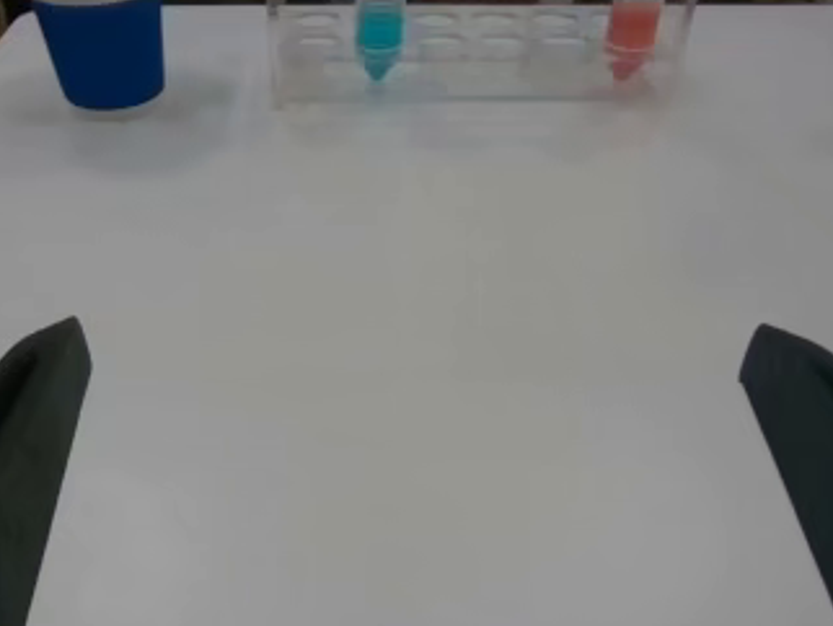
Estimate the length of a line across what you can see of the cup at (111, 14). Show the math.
Actual size ~ 6.4 cm
Endpoints: (37, 17), (158, 13)
Apparent size = sqrt((158 - 37)**2 + (17 - 13)**2) = 121 px
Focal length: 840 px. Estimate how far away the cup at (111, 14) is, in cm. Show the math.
Distance from the camera = focal length * actual size / apparent size = 840 * 6.4 / 121 = 44.4 cm
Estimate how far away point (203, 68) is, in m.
0.531
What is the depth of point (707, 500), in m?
0.284
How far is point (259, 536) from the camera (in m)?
0.273
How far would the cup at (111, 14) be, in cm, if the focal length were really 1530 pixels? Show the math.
Distance from the camera = focal length * actual size / apparent size = 1530 * 6.4 / 121 = 80.9 cm
